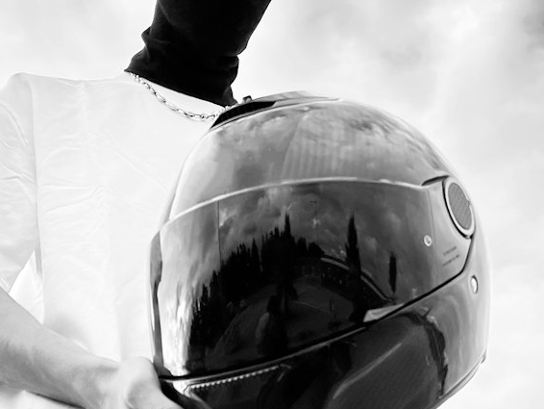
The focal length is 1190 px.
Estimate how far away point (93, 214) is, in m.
1.19
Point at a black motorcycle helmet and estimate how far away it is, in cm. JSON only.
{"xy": [315, 286], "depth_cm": 86.8}
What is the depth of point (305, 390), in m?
0.87
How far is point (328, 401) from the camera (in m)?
0.88
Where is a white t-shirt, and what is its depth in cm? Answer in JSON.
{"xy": [92, 289], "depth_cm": 112.8}
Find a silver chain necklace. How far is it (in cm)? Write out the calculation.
Location: (172, 105)
Endpoints: (127, 76), (213, 120)
Size in pixels = √((213 - 127)² + (120 - 76)²) = 97 px
Actual size ≈ 10.9 cm
Distance from the camera = focal length · actual size / size in pixels = 1190 · 10.9 / 97 = 133.7 cm
